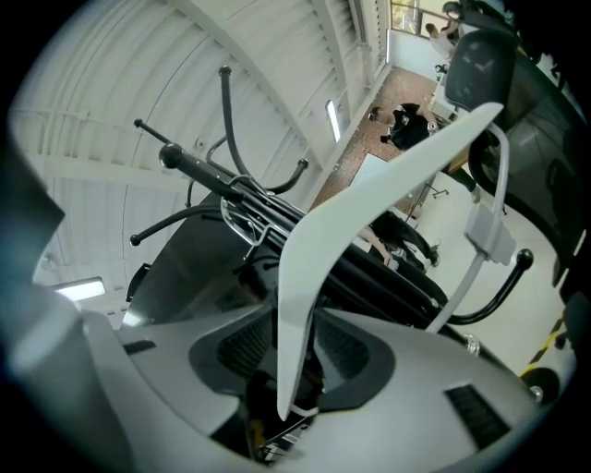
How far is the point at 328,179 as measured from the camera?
361.7 cm

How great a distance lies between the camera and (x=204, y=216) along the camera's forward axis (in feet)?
1.443

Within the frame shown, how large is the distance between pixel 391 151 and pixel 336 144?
151.3cm

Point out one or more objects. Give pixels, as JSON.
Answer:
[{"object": "white clothes hanger", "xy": [369, 199]}]

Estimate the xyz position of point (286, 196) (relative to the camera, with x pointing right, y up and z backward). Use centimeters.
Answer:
(-18.1, 91.8, -324.4)

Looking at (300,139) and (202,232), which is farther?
(300,139)

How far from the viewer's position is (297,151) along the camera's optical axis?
2.664 meters

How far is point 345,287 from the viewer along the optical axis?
14.2 centimetres

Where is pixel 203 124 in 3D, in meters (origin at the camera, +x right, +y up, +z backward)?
(-0.975, 1.191, -1.107)

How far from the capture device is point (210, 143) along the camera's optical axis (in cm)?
130.6

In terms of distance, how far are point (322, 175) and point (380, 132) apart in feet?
6.904

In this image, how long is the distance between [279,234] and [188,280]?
0.372 m

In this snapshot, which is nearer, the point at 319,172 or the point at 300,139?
the point at 300,139

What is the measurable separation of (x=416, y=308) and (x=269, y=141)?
8.207 ft

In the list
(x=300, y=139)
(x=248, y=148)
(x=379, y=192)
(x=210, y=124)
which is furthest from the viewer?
(x=300, y=139)

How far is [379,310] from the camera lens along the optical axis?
0.413 feet

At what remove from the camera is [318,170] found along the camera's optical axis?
3.625 meters

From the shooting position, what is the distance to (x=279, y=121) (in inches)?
73.12
